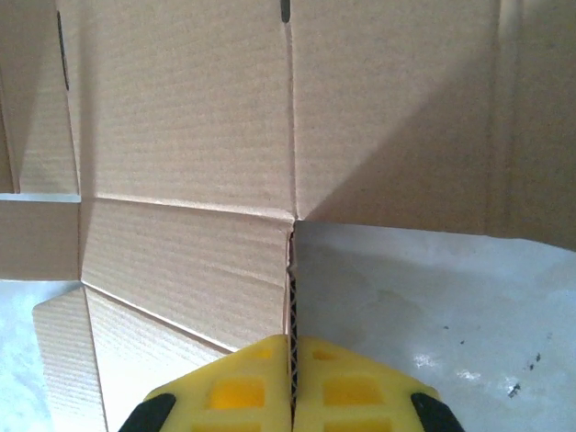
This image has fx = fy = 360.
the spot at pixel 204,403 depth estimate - 6 centimeters.
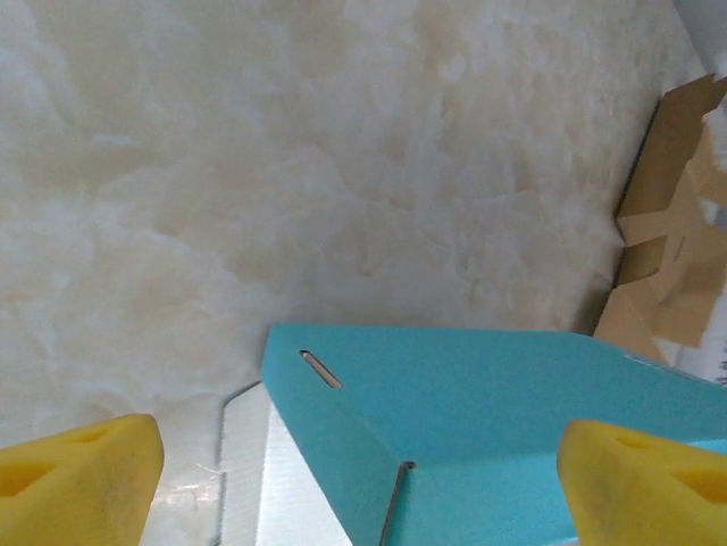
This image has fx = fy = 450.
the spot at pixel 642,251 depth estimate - 44 centimeters.
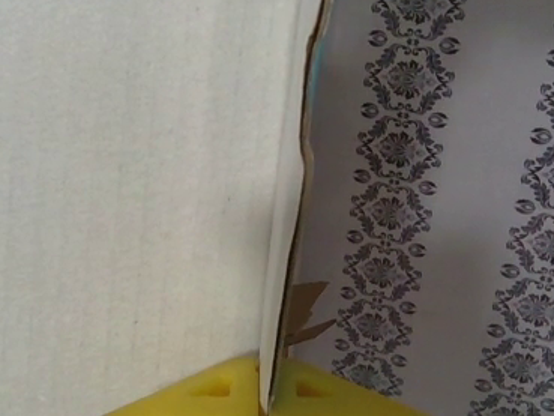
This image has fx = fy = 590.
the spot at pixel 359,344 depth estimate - 59 centimeters.
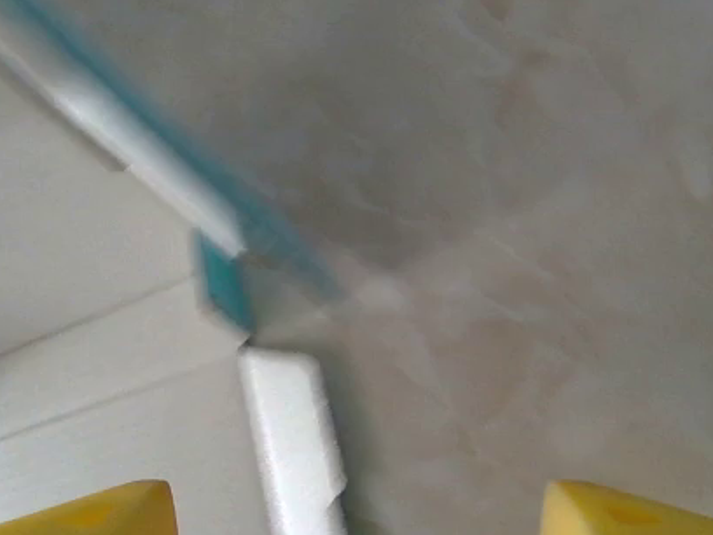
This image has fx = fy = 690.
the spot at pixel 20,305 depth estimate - 22 centimeters.
